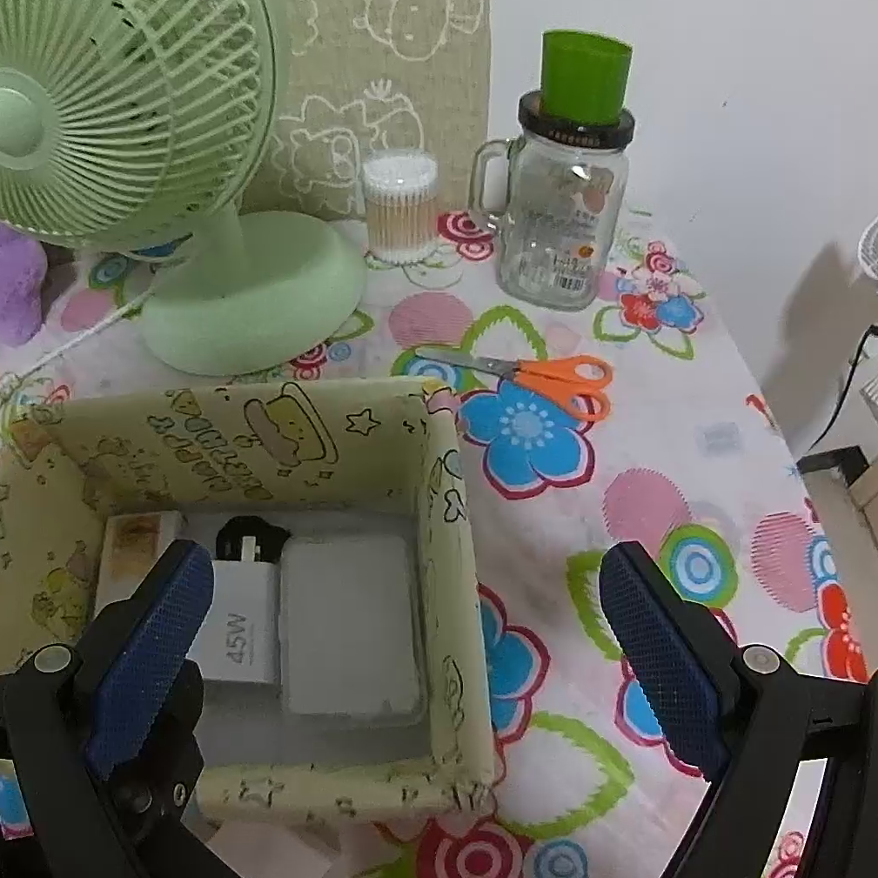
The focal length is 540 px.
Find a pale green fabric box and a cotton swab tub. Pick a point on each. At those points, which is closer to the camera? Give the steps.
Pale green fabric box: at (453, 527), depth ≈ 16.8 cm
Cotton swab tub: at (399, 200), depth ≈ 36.1 cm
Comparison: 16.8 < 36.1
Closer: pale green fabric box
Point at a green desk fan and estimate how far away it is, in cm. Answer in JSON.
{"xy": [87, 67], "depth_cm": 14.0}
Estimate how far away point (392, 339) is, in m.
0.355
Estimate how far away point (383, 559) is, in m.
0.223
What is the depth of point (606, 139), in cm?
26.3
